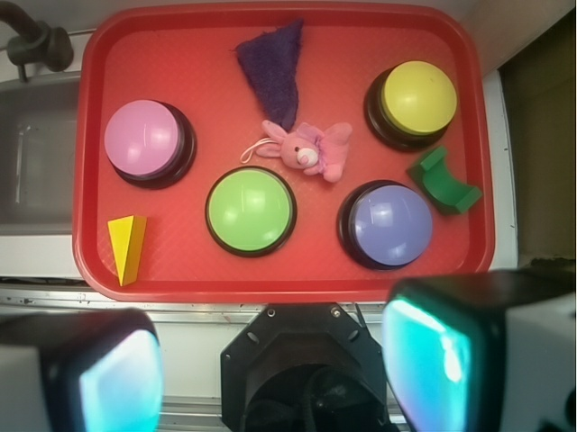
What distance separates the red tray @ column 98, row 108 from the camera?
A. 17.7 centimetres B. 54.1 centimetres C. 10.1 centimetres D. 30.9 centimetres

D

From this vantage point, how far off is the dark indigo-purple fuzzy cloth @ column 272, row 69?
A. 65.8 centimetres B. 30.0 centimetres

B

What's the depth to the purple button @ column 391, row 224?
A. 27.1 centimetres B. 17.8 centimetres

A

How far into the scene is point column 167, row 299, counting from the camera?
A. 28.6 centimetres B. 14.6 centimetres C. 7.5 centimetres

A

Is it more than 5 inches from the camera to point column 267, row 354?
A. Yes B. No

A

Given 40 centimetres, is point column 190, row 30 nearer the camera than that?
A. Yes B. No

A

